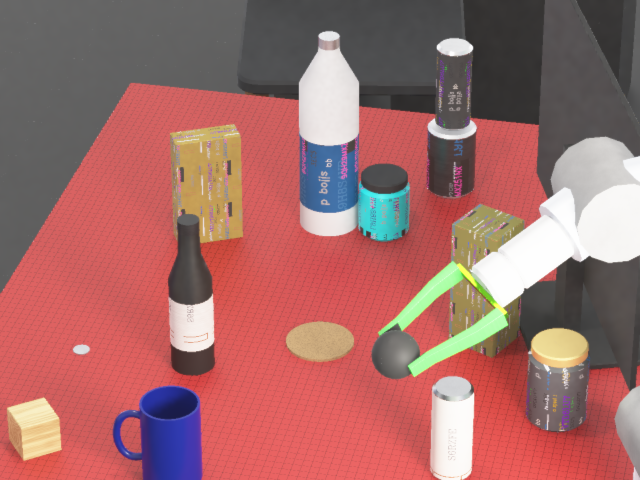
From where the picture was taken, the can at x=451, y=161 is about 378 cm away.
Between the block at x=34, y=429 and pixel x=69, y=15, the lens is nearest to the block at x=34, y=429.
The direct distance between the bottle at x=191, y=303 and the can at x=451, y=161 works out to 60 cm.
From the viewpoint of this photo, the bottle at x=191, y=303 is 335 cm away.
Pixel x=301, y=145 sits 368 cm from the camera.
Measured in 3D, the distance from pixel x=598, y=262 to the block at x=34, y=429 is 78 cm.
